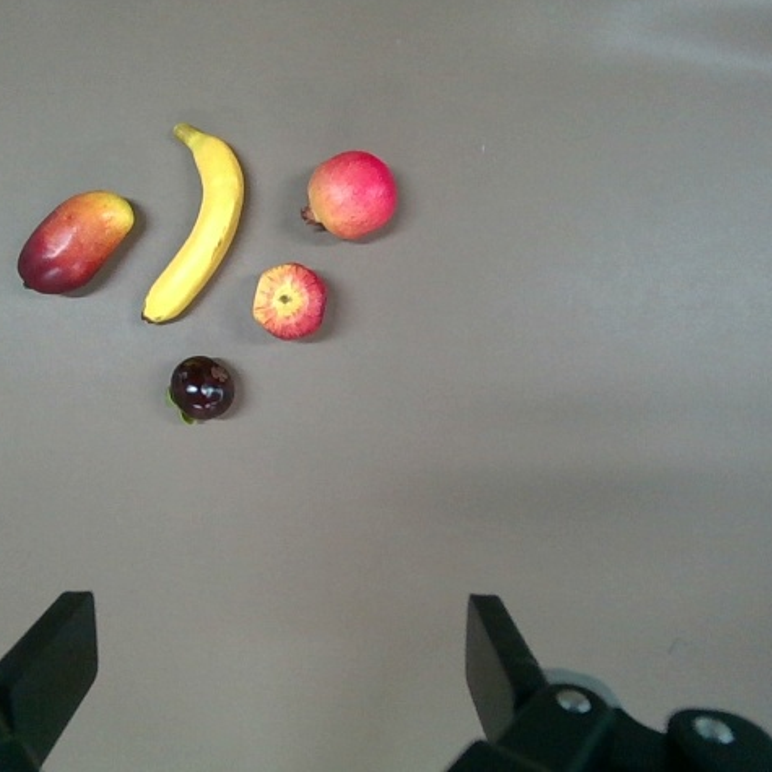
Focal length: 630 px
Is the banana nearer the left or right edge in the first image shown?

left

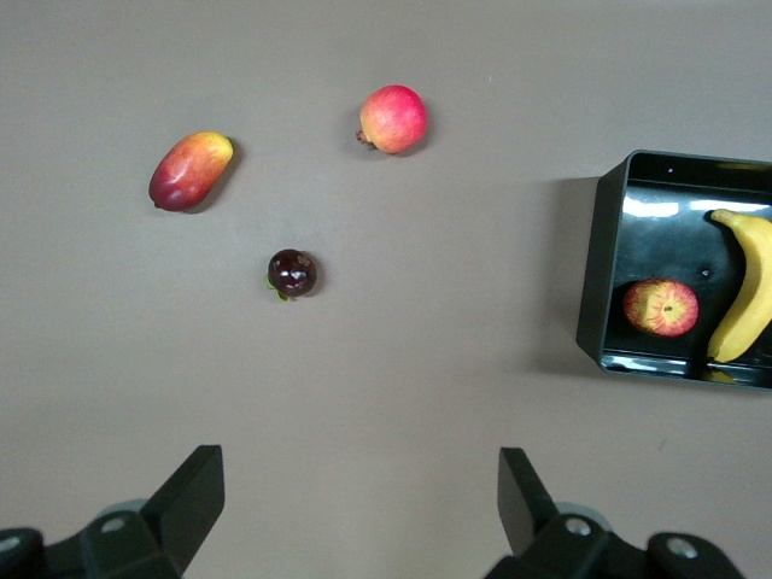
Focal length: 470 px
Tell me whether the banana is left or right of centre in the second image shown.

right

